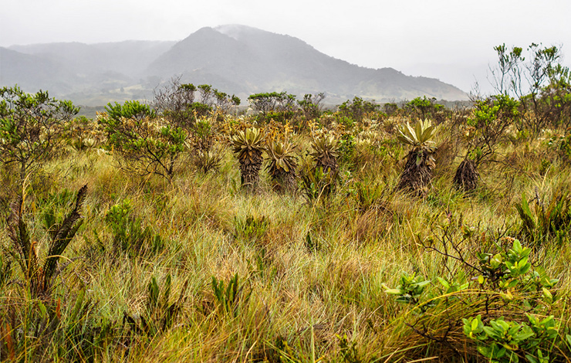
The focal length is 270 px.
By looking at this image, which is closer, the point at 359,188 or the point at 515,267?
the point at 515,267

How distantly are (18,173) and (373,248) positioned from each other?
500 centimetres

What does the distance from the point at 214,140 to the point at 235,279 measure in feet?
14.6

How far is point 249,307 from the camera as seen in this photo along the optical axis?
58.6 inches

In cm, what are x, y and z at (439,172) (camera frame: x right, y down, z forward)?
(271, -16, 470)

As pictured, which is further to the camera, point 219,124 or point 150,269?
point 219,124

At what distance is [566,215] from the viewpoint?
97.6 inches

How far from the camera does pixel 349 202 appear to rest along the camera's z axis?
3207mm

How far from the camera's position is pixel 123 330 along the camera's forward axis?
1376 millimetres

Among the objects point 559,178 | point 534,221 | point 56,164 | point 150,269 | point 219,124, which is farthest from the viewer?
point 219,124

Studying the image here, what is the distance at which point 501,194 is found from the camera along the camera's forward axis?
359 cm

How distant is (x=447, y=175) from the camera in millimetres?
4559

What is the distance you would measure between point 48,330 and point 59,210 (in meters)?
2.18

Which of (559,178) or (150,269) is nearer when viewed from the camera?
(150,269)

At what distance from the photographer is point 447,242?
232 cm

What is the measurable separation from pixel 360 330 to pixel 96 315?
1471mm

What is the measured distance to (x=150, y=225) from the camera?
8.04 ft

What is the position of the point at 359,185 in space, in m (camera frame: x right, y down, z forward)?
(0.88, 0.05, 3.21)

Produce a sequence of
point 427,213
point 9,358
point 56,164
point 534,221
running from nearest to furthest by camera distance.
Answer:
1. point 9,358
2. point 534,221
3. point 427,213
4. point 56,164

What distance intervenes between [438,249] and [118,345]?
7.62 feet

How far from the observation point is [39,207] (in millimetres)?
2826

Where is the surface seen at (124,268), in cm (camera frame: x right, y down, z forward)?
(-118, 63, 195)

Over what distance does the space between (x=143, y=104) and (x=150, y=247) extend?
321cm
